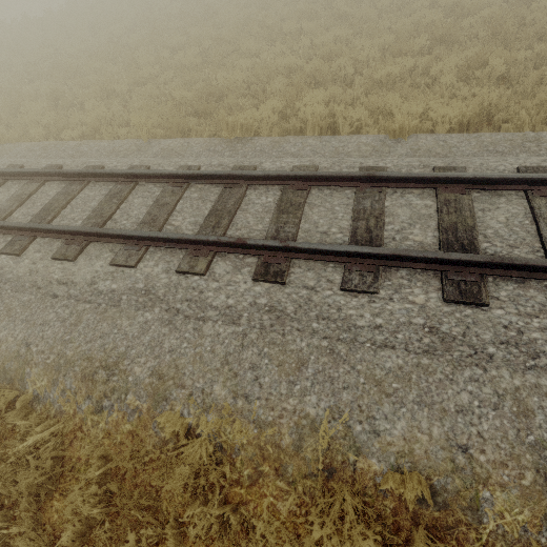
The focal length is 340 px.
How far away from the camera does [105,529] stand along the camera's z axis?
3.28 meters

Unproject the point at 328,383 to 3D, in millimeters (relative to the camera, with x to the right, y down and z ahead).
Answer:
(550, 1109, 3395)

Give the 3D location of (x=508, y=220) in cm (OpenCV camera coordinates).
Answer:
(293, -66, 430)

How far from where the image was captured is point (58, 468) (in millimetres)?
3529

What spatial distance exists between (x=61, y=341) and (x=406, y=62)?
31.0 feet

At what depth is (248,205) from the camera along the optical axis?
17.2 ft

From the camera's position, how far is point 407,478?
2.75m

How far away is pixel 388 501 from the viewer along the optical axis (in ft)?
9.85

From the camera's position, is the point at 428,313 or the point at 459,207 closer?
the point at 428,313

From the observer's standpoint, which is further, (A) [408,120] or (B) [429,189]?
(A) [408,120]

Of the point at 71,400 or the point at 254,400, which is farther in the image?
the point at 71,400

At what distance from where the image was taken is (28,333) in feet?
14.3

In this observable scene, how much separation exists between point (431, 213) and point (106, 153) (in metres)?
6.82

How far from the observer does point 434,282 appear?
3834mm

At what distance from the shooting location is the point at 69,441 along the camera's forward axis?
3.81 metres

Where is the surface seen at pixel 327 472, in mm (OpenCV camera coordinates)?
(500, 1863, 3143)

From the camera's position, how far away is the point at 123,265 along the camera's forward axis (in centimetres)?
467

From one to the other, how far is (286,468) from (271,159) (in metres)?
4.90

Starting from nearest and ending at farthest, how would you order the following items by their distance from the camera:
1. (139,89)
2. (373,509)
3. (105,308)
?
(373,509)
(105,308)
(139,89)

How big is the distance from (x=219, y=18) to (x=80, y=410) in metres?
16.7

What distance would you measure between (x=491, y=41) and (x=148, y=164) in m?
9.21

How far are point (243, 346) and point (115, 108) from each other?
373 inches

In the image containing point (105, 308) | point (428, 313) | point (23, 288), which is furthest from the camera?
point (23, 288)
